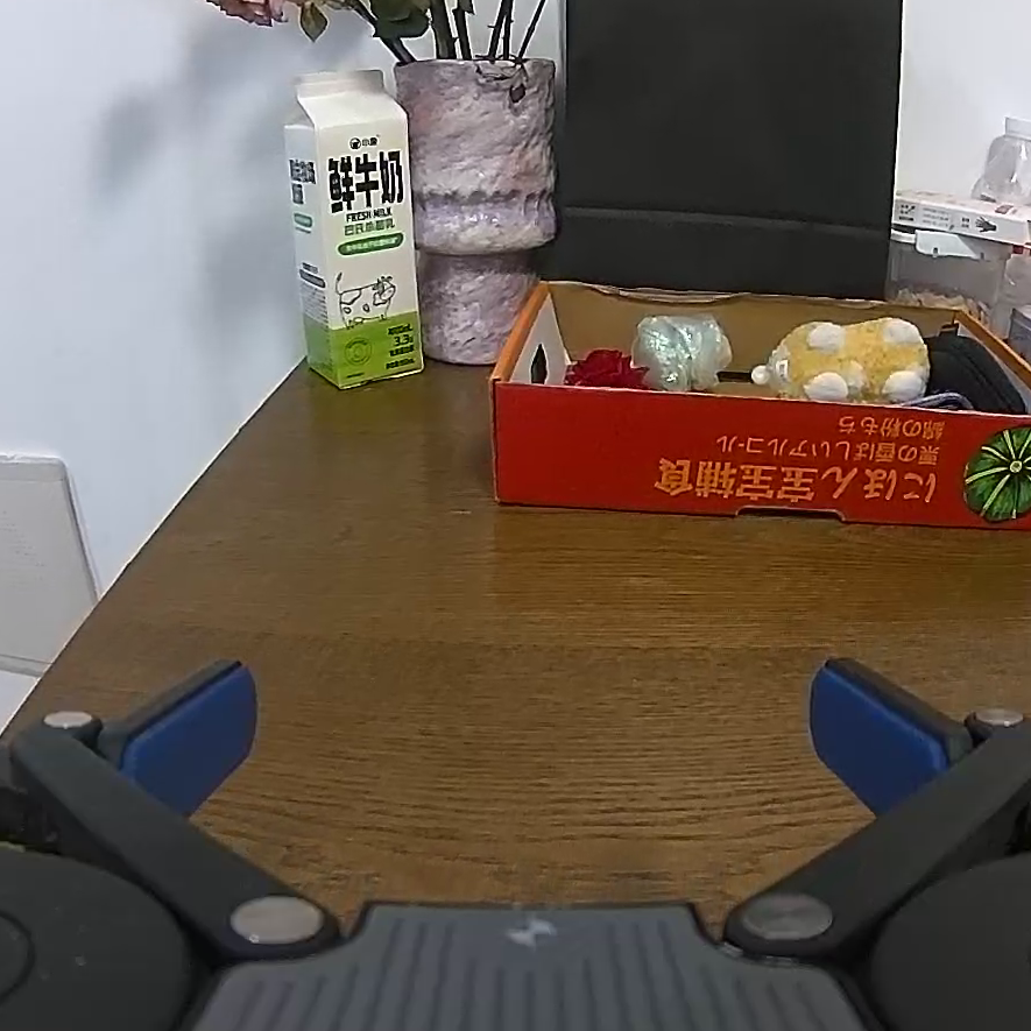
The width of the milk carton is 3.5 in.
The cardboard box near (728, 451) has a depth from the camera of 17.5 in.
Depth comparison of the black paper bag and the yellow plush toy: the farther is the black paper bag.
